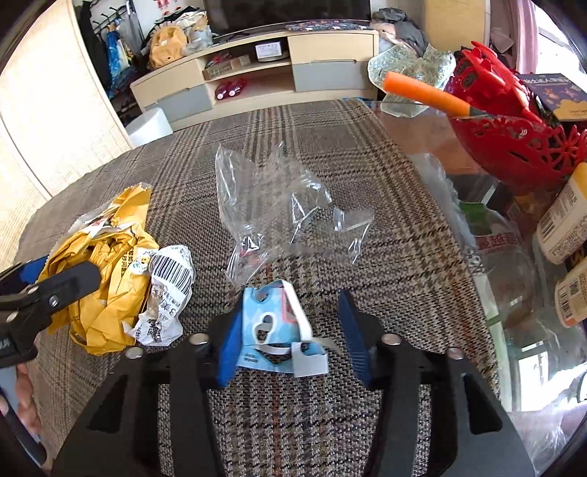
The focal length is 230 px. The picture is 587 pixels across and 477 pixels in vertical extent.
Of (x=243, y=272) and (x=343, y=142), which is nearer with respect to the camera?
(x=243, y=272)

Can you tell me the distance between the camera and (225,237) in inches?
6.53

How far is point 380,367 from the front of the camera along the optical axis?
0.211 feet

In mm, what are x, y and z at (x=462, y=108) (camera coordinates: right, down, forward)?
(161, -127, 141)

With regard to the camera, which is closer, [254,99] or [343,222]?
[343,222]

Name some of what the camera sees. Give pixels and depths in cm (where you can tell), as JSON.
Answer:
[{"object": "clear plastic bag", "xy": [279, 206]}, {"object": "small blue-and-white card package", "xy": [273, 330], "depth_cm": 10.3}, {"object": "crumpled yellow wrapper", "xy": [110, 279], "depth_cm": 10.9}]

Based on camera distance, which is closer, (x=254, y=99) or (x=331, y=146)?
(x=331, y=146)

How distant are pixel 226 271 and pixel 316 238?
6.6 cm

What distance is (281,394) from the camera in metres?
0.102

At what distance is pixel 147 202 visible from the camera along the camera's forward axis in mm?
138

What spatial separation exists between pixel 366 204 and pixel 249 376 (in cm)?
14.3

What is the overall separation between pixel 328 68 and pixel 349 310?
50.98 inches

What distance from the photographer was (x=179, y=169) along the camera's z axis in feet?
0.759

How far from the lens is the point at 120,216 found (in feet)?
0.387

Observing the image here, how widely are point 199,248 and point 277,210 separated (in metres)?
0.067

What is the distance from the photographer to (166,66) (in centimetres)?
83.6

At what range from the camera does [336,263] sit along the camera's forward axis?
5.58 inches

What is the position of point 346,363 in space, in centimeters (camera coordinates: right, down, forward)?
(2.9, 6.6, 10.8)
